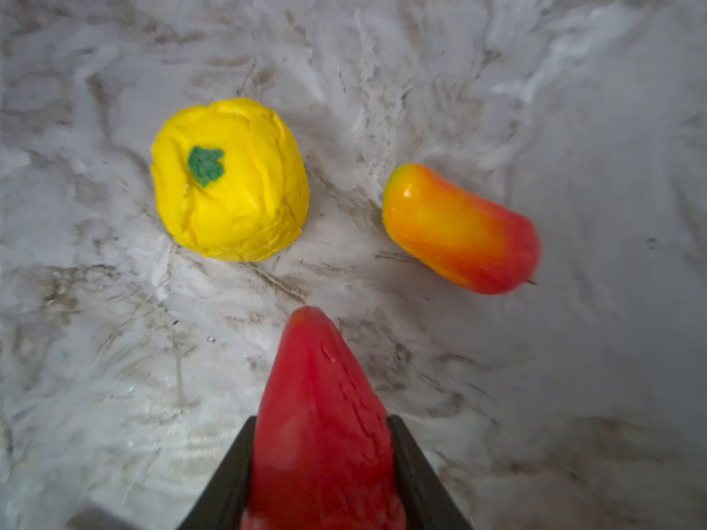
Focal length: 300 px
deeper of the spot at pixel 507,127 and the spot at pixel 161,357 - The spot at pixel 507,127.
the spot at pixel 27,347 camera depth - 144 mm.
depth of the spot at pixel 462,97 - 187 mm.
the spot at pixel 553,50 distance to camera - 197 mm.
